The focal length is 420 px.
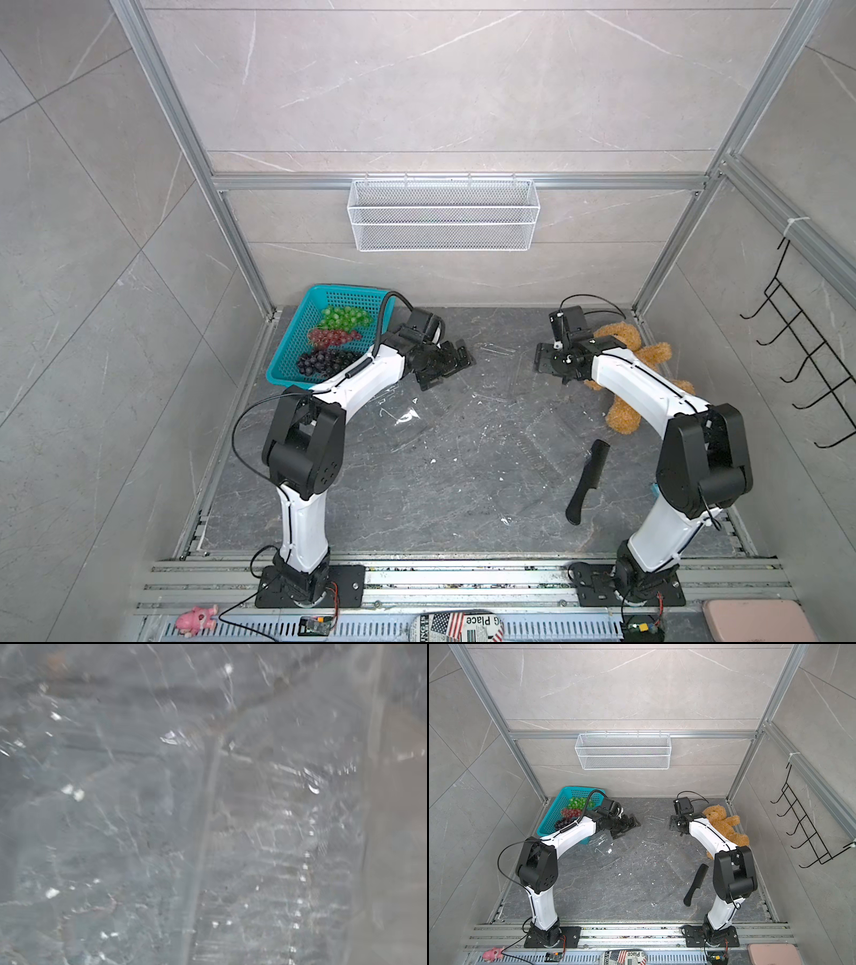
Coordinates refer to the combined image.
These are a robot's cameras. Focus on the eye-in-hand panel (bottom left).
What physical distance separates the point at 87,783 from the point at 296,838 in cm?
12.1

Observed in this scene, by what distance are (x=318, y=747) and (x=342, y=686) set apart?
0.035m

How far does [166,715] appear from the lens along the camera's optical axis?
0.252 meters

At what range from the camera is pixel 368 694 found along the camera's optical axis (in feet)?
0.706

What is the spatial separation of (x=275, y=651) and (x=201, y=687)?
47 mm

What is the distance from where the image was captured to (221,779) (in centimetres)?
23.6

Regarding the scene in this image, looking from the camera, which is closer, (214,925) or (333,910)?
(333,910)

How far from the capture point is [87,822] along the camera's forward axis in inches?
10.16

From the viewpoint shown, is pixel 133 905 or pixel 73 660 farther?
pixel 73 660

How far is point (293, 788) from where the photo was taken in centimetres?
22.2

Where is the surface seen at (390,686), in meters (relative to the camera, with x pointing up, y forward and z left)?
(0.061, 0.212, -0.096)

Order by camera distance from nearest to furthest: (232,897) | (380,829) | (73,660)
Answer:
1. (380,829)
2. (232,897)
3. (73,660)

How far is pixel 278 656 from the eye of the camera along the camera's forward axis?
0.235 metres

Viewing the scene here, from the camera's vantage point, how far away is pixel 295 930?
21.2cm

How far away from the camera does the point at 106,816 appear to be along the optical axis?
255mm

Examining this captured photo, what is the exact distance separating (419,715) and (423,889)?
87 mm

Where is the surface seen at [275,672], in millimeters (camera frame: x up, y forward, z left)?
(69, 234, -35)

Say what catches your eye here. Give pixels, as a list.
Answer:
- upright clear container (400,885)
